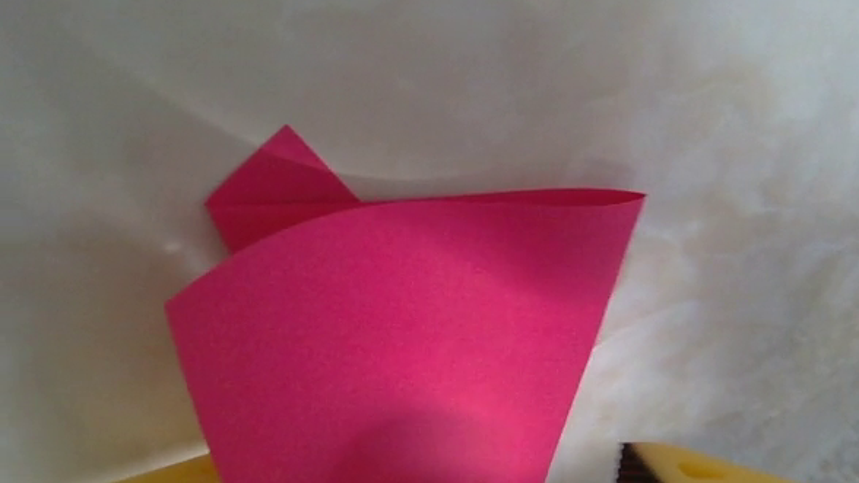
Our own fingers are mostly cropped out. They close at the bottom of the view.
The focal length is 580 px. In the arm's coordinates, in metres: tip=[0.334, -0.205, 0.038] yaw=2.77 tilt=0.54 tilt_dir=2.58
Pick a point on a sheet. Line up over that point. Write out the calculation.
Sheet: pixel (409, 369)
Going straight down, the gripper lands at: (429, 419)
Error right in the picture ≈ -0.004 m
Error up in the picture ≈ 0.013 m
Picture right, in the arm's axes = (cos(yaw), sin(yaw)) = (cos(2.77), sin(2.77)) = (-0.932, 0.363)
Picture up, in the arm's axes = (-sin(yaw), cos(yaw)) = (-0.363, -0.932)
Move = error right × picture right + error up × picture up = -0.004 × (-0.932, 0.363) + 0.013 × (-0.363, -0.932) = (-0.001, -0.014) m
New position = tip + move = (0.334, -0.205) + (-0.001, -0.014) = (0.333, -0.219) m
Length of the move = √((-0.001)² + (-0.014)²) = 0.014 m
Lined up before moving (within 0.02 m)? 0.014 < 0.02, so yes
